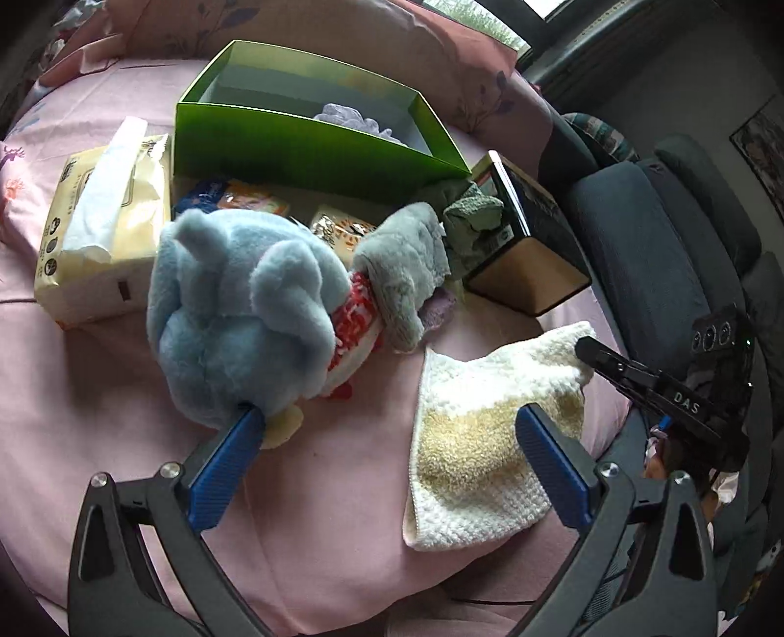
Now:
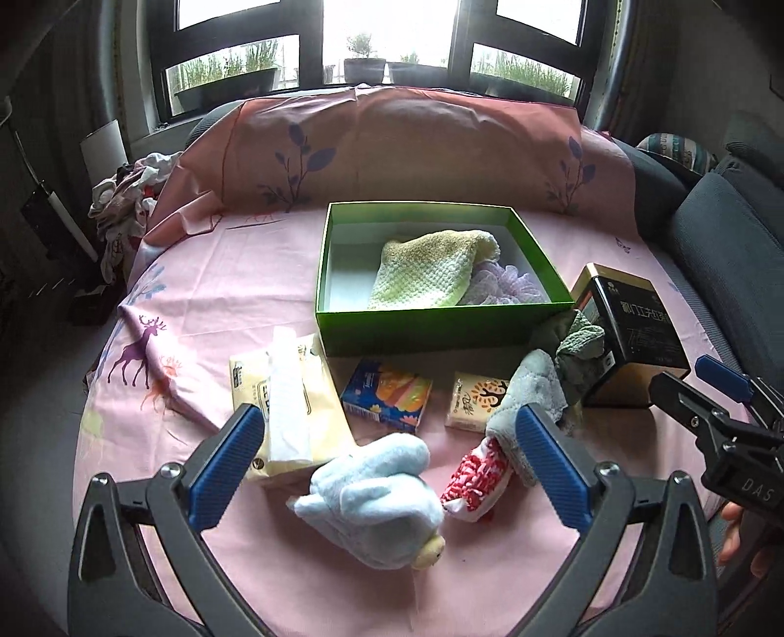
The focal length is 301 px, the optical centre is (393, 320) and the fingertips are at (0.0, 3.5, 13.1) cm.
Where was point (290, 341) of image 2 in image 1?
[137, 131]
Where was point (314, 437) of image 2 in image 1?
[123, 227]
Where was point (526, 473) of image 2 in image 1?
[404, 329]
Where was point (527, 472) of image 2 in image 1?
[406, 326]
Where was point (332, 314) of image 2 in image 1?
[195, 105]
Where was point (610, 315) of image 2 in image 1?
[511, 193]
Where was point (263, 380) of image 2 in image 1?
[91, 168]
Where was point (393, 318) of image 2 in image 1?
[262, 124]
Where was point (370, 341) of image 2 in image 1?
[228, 155]
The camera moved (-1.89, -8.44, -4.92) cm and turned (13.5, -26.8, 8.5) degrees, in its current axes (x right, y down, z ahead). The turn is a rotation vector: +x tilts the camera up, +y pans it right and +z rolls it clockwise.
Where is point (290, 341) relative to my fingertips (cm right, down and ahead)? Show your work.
Match in image 1: (137, 131)
Lens distortion: too large to triangulate
Depth by eye ≈ 24.9 cm
Right of the camera ≈ -8.9 cm
Down from the camera ≈ 1.8 cm
Offset = (right, down, depth) - fingertips = (-8.9, 1.8, 24.9) - (0.0, 3.5, 13.1) = (-8.9, -1.7, 11.8) cm
Between the fingers? no
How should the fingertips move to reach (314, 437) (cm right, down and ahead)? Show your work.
Match in image 1: (123, 227)
Lens distortion: too large to triangulate
Depth by eye ≈ 20.5 cm
Right of the camera ≈ -5.8 cm
Down from the camera ≈ 8.6 cm
Offset = (right, down, depth) - fingertips = (-5.8, 8.6, 20.5) - (0.0, 3.5, 13.1) = (-5.8, 5.1, 7.4) cm
Between the fingers? no
